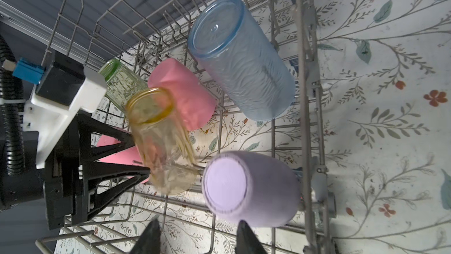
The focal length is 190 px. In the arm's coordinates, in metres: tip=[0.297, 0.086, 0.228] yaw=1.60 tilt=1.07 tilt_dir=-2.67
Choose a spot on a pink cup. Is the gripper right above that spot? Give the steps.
Pink cup: pixel (172, 76)
Where the gripper would land: (277, 223)
Gap right in the picture ≈ -0.102 m
Gap up in the picture ≈ 0.181 m
Picture right, in the arm's axes = (cos(yaw), sin(yaw)) = (cos(1.60), sin(1.60)) = (-0.029, 1.000)
Picture up, in the arm's axes = (-sin(yaw), cos(yaw)) = (-1.000, -0.029)
Move = gap right × picture right + gap up × picture up = -0.102 × (-0.029, 1.000) + 0.181 × (-1.000, -0.029) = (-0.178, -0.107) m
Goal = tip + move = (0.297, 0.086) + (-0.178, -0.107) = (0.119, -0.021) m
Distance to move = √((-0.178)² + (-0.107)²) = 0.208 m
Lined up (within 0.02 m)? 0.208 ≥ 0.02, so no
